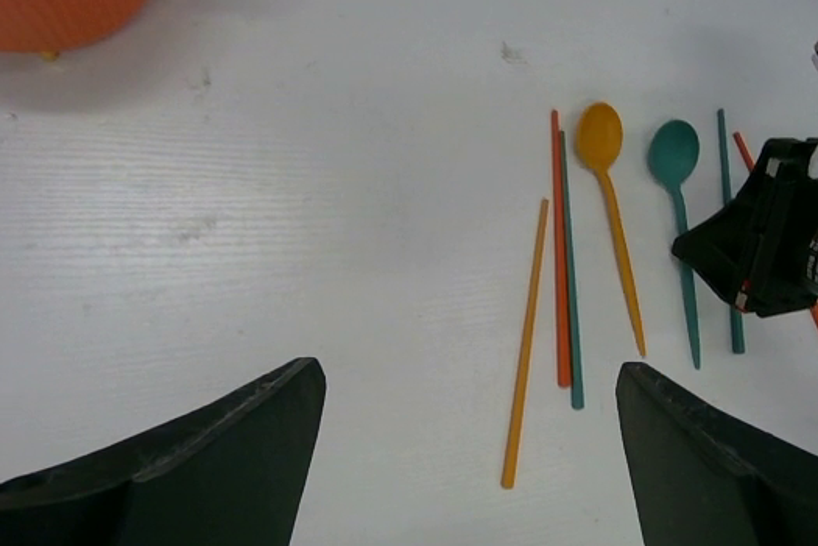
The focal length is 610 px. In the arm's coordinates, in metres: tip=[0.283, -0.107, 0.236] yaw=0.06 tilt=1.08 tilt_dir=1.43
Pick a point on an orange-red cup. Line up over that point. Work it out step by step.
Orange-red cup: at (94, 5)
Where the gripper would land: (350, 388)
Gap right in the picture ≈ -0.135 m
Gap up in the picture ≈ 0.177 m
Picture right, in the arm's axes = (cos(yaw), sin(yaw)) = (cos(0.06), sin(0.06)) = (0.998, 0.060)
Picture up, in the arm's axes = (-sin(yaw), cos(yaw)) = (-0.060, 0.998)
Move = gap right × picture right + gap up × picture up = -0.135 × (0.998, 0.060) + 0.177 × (-0.060, 0.998) = (-0.145, 0.169) m
Goal = tip + move = (0.283, -0.107) + (-0.145, 0.169) = (0.138, 0.062) m
Distance to move = √((-0.145)² + 0.169²) = 0.223 m
Lined up to begin with (within 0.02 m)? 0.223 ≥ 0.02, so no
